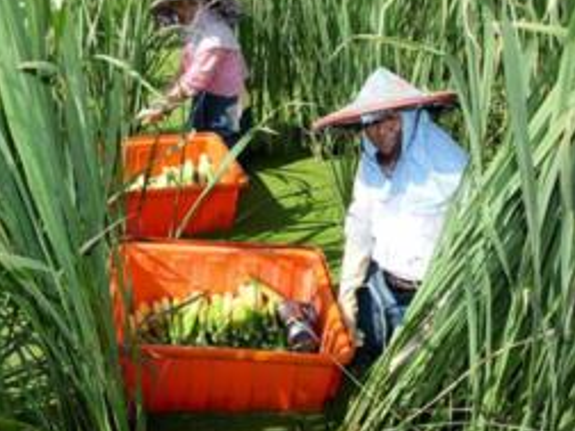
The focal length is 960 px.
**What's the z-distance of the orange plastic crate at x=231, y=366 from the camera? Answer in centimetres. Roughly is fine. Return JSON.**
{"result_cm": 291}

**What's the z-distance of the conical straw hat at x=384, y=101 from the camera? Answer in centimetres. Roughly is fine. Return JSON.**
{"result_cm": 297}

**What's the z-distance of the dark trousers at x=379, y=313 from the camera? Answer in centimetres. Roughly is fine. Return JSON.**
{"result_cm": 322}

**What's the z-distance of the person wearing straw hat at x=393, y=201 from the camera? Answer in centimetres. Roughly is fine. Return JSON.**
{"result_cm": 311}

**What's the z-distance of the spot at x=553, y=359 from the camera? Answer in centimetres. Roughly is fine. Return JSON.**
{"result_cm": 228}

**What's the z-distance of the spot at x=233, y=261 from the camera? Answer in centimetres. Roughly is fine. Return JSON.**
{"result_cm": 355}

